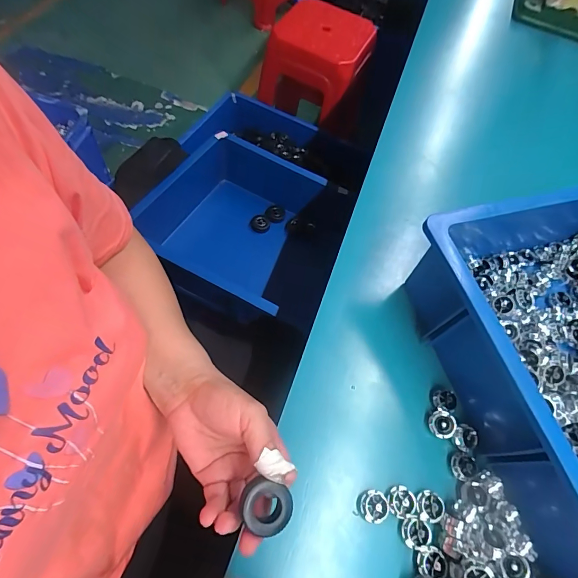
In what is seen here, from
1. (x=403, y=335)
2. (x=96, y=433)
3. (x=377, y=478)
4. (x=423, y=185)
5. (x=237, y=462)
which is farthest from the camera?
(x=423, y=185)

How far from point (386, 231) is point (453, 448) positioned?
10.34 inches

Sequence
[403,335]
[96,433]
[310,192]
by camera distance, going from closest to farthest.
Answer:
[96,433] → [403,335] → [310,192]

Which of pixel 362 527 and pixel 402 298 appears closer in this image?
pixel 362 527

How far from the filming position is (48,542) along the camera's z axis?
245mm

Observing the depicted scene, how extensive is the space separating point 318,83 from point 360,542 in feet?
4.514

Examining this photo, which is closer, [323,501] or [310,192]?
[323,501]

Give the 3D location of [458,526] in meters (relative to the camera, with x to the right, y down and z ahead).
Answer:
(0.146, 0.205, 0.323)

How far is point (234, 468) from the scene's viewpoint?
31.0cm

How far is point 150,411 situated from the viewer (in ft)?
1.182

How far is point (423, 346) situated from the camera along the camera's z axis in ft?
1.365

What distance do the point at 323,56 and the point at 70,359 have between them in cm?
131.5

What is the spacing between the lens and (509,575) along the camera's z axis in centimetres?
31.3

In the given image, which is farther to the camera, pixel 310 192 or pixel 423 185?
pixel 310 192

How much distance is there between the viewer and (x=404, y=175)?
52.8 centimetres

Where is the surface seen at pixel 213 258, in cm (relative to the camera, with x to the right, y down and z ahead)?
(-16.6, -6.8, 82.5)

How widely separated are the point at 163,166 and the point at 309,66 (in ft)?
2.597

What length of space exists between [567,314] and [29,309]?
529 millimetres

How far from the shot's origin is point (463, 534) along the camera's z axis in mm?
322

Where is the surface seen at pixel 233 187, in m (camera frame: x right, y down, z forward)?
(-0.125, -0.229, 0.840)

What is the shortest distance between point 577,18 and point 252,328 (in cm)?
97.2

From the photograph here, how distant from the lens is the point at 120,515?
13.44 inches

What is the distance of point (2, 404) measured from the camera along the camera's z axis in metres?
0.204
